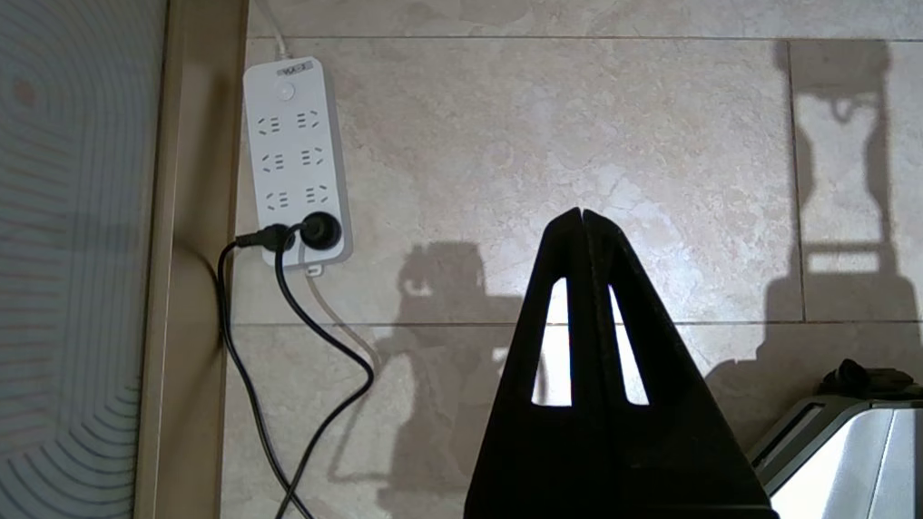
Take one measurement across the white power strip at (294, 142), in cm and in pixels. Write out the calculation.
True size ≈ 22.8 cm
Edges: (284, 61), (310, 267)
Apparent size = √((310 − 284)² + (267 − 61)²) = 208 px
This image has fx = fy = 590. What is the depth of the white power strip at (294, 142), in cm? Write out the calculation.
Distance = focal length × true size ÷ apparent size = 590 × 22.8 ÷ 208 = 64.7 cm
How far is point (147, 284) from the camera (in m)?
0.532
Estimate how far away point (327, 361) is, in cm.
64.4
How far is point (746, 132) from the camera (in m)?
0.678
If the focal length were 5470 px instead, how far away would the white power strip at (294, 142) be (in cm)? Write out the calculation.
Distance = focal length × true size ÷ apparent size = 5470 × 22.8 ÷ 208 = 599.6 cm
